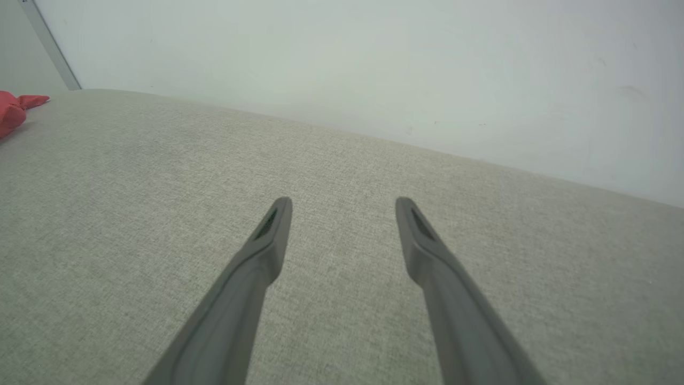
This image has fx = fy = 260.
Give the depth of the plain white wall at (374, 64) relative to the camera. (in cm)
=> approximately 42.2 cm
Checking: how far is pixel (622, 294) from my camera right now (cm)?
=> approximately 16.1 cm
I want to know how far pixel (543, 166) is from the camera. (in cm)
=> approximately 41.9 cm
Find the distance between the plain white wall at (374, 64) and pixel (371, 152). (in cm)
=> approximately 20.9 cm
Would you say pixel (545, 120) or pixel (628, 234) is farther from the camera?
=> pixel (545, 120)
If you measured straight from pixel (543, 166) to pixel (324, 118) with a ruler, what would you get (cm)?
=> approximately 39.1 cm
